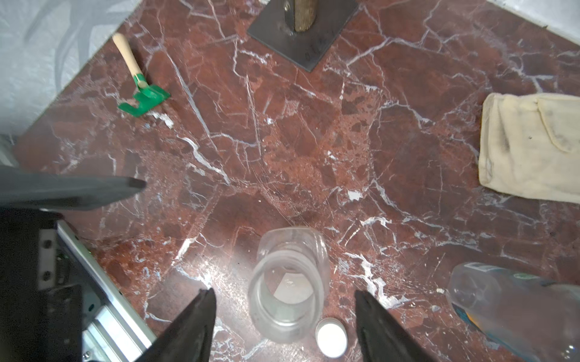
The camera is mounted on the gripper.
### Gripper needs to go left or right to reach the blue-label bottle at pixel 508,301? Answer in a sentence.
The blue-label bottle at pixel 508,301 is positioned to the gripper's right.

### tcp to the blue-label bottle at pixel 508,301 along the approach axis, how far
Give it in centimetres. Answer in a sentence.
Along the tool axis, the blue-label bottle at pixel 508,301 sits beyond the tool tip by 6.6 cm.

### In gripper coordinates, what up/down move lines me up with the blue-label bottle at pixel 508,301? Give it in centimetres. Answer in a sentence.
For the arm to point straight at the blue-label bottle at pixel 508,301, its up/down shift in gripper coordinates is 9.3 cm down.

